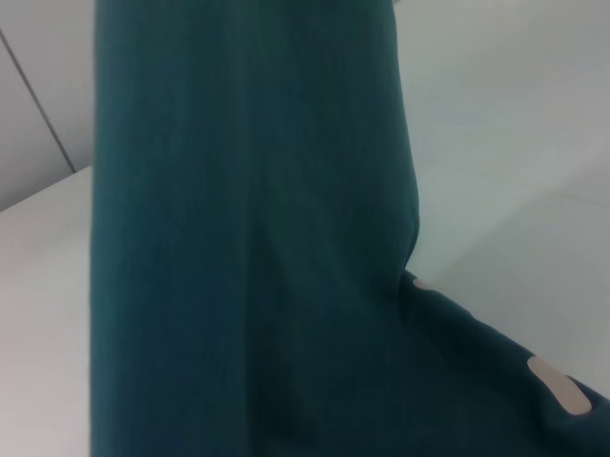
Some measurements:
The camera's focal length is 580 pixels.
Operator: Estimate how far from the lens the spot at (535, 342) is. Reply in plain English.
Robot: I'd say 285 millimeters.
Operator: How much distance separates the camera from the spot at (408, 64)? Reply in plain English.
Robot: Maybe 657 millimeters.
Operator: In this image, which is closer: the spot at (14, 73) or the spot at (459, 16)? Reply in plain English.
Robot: That's the spot at (14, 73).
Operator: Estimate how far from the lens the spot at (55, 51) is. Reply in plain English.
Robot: I'd estimate 612 millimeters.
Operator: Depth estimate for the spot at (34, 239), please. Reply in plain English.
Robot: I'd say 536 millimeters.
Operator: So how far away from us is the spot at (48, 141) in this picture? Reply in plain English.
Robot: Roughly 636 millimeters.
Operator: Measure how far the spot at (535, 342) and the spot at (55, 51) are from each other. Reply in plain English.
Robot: It comes to 555 millimeters.
